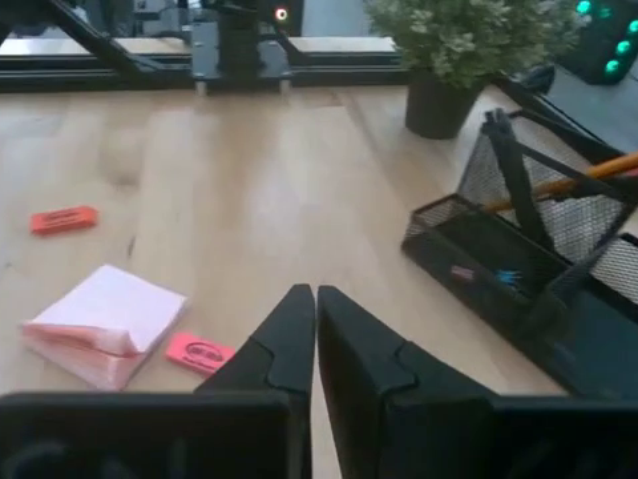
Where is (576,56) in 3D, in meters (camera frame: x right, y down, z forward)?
(1.745, -1.250, 3.091)

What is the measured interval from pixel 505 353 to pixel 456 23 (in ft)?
0.89

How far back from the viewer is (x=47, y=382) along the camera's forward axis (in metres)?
0.24

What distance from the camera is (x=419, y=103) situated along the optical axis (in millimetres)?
484

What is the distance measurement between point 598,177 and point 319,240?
19.5 centimetres

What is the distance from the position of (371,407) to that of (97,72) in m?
0.57

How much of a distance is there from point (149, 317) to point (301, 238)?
0.453ft

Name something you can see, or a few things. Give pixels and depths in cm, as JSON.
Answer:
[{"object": "red block", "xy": [63, 218], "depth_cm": 33.1}]

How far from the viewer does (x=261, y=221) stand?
0.37 m

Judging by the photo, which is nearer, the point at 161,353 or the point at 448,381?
the point at 448,381

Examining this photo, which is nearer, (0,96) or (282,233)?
(282,233)

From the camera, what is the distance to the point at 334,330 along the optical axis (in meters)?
0.08

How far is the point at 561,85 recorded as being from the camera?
2.97 metres

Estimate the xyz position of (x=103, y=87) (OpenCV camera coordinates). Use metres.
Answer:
(-0.268, -0.189, 0.506)

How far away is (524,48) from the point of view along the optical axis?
0.39m

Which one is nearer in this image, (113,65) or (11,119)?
(11,119)

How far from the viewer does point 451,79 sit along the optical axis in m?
0.40

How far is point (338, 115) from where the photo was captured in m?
0.52
